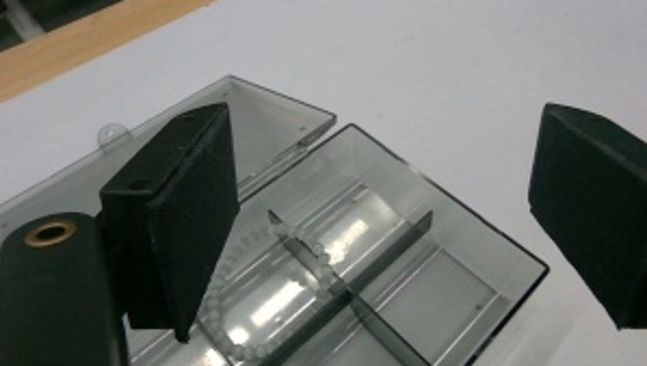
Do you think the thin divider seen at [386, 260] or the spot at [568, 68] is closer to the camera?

The thin divider seen at [386, 260].

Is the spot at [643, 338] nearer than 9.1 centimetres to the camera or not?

No.

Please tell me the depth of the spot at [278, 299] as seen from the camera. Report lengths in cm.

24.2 centimetres.

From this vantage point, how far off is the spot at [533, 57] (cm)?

35.0 centimetres.

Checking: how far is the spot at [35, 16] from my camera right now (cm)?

155.4 centimetres.

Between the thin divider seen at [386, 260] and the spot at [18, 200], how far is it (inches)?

8.8 inches.

